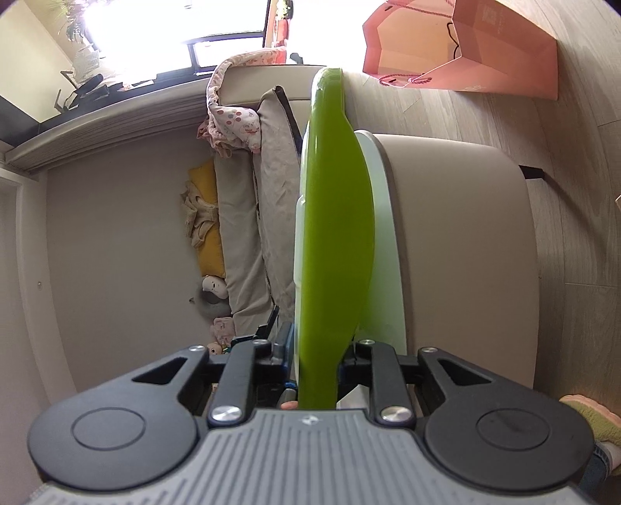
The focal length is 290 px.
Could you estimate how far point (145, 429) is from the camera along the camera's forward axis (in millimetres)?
46

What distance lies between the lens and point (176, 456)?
0.040 metres

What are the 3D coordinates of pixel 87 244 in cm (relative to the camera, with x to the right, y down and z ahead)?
(-176.3, -13.8, 176.4)

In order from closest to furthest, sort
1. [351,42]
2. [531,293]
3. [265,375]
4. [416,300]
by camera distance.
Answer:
[265,375]
[416,300]
[531,293]
[351,42]

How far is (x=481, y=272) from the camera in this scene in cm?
28.9

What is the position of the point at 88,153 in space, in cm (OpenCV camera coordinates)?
(-167.1, -81.5, 155.4)

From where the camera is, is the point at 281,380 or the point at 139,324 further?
the point at 139,324

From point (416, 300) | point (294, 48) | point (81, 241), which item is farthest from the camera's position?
point (294, 48)

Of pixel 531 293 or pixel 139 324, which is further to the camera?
pixel 139 324

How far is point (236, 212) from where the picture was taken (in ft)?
5.722

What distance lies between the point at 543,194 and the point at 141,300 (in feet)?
7.508

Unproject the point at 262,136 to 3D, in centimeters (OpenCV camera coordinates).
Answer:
(-22.2, -55.7, 118.5)

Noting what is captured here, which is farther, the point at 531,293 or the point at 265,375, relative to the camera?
the point at 531,293

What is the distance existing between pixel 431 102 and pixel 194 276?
180.1 cm

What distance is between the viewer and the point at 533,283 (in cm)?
31.1

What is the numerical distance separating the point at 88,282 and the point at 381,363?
8.112 feet

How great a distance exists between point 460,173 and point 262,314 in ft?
5.399

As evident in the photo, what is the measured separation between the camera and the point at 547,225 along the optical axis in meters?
0.403

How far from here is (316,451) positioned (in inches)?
1.83

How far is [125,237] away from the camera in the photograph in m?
1.826

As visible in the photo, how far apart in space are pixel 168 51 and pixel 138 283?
2.784 metres

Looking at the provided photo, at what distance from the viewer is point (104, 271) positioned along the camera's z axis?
1.805 m

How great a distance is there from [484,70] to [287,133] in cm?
100.4
